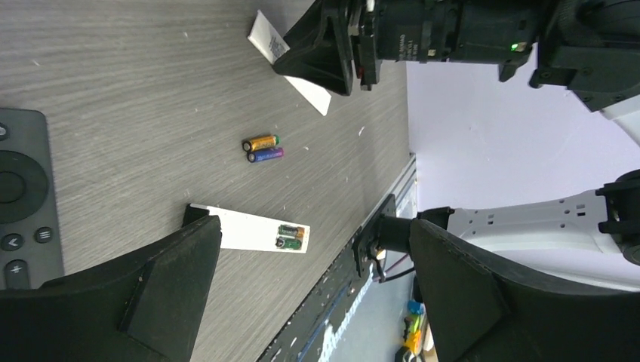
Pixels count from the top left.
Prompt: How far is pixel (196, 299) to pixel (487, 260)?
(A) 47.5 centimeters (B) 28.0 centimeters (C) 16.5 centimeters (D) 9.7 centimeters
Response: D

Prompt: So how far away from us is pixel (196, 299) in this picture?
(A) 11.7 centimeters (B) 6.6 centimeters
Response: A

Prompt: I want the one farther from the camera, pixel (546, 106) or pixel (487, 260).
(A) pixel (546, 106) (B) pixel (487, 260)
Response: A

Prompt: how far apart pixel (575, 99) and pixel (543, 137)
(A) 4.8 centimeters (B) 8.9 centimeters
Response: B

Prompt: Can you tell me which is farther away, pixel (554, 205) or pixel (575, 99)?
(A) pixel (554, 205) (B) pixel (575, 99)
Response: B

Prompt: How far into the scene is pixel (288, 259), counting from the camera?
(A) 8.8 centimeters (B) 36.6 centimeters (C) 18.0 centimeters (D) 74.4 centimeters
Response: B

